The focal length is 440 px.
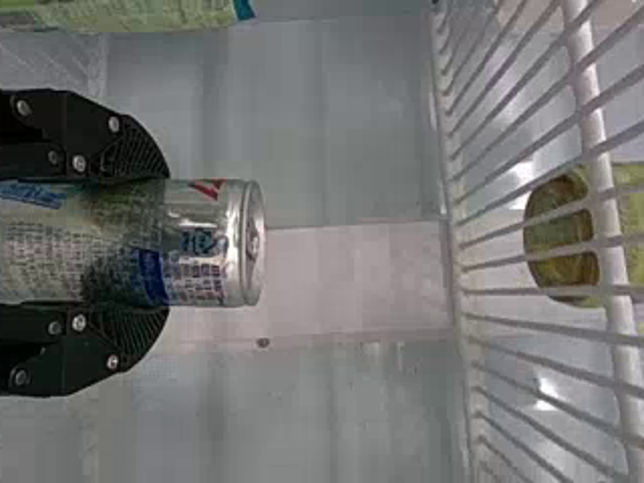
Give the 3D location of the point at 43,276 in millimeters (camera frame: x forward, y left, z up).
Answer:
(153, 100, -13)

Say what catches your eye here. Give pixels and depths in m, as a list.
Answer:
- can [200,242]: 0.155 m

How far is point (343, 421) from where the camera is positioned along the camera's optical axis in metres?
0.33

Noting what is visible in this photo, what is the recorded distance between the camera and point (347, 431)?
329 millimetres

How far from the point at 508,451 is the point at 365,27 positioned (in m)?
0.34

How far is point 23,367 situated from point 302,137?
0.28 m

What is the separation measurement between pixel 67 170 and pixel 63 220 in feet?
0.11

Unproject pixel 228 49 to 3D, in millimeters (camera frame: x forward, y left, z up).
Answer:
(365, 79, 163)

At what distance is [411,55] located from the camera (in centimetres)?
35.9

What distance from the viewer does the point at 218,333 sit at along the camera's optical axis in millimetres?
336

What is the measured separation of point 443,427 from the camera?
1.082ft

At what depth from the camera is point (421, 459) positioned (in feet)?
1.07

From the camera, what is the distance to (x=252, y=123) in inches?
14.16

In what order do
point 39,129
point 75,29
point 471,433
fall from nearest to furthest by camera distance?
point 39,129
point 75,29
point 471,433

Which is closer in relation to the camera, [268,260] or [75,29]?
[75,29]

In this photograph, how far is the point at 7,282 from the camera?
154mm

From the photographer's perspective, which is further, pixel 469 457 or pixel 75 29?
pixel 469 457

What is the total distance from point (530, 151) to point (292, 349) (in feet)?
0.70
